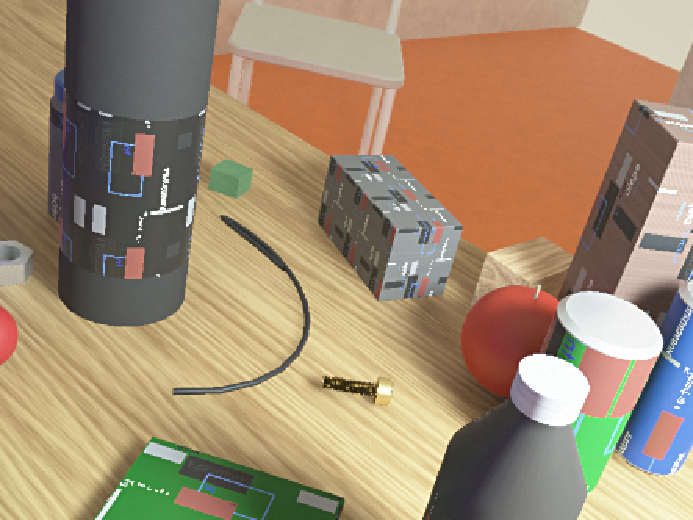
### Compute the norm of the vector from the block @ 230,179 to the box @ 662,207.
39.9 cm

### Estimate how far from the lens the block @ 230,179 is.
Approximately 79.0 cm.

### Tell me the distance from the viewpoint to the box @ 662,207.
The depth is 53.9 cm.

